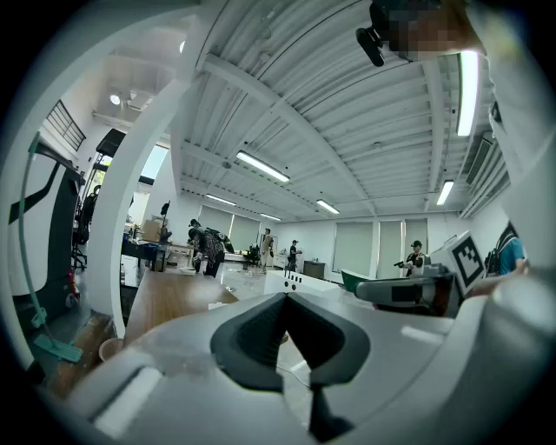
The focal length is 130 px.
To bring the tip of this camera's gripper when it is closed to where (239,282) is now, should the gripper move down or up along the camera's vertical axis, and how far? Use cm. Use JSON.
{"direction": "down", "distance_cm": 150.7}

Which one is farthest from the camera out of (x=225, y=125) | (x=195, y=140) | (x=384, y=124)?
(x=195, y=140)

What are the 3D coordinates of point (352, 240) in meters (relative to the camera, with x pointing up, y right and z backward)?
(-0.580, 2.653, -4.561)

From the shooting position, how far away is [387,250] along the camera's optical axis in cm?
367.9

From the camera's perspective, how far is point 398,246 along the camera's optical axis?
347.1 centimetres

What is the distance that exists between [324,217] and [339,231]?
0.812 m

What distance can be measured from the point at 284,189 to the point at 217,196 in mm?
2567

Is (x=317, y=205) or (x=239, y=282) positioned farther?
(x=317, y=205)

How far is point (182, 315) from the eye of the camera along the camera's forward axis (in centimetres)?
43.2

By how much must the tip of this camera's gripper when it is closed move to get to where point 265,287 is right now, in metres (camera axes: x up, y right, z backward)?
(-1.391, -0.382, -2.739)

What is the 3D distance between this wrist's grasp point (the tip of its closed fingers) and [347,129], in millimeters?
2295

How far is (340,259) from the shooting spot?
4.699m

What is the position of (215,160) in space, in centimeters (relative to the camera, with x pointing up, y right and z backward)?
(142.8, -146.9, -253.9)

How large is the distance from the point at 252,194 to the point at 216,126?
2844mm

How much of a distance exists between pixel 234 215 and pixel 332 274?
14.923ft

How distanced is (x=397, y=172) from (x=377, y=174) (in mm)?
445

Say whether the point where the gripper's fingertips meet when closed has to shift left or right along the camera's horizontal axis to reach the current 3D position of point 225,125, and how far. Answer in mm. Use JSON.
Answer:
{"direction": "left", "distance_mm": 954}

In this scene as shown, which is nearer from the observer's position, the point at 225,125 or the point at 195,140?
the point at 225,125

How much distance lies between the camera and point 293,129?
5.885 ft

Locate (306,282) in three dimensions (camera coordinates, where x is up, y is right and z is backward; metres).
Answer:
(-1.058, 0.448, -2.250)

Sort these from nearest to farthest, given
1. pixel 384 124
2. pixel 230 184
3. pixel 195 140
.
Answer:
pixel 384 124 < pixel 195 140 < pixel 230 184

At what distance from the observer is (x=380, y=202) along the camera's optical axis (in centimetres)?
348.5

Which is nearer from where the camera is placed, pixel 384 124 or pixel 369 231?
pixel 384 124

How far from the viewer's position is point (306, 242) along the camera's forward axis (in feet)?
17.900

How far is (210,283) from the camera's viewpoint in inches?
36.65

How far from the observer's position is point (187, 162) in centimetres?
298.3

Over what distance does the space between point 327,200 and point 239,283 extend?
3.722 metres
